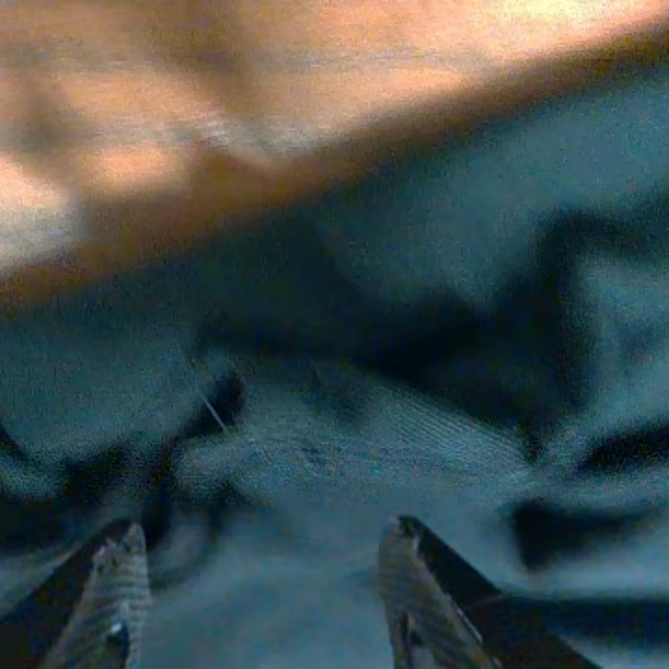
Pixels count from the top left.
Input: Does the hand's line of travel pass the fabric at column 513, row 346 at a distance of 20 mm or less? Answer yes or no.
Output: no
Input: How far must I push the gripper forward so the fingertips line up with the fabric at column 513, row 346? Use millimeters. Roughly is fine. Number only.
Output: 43
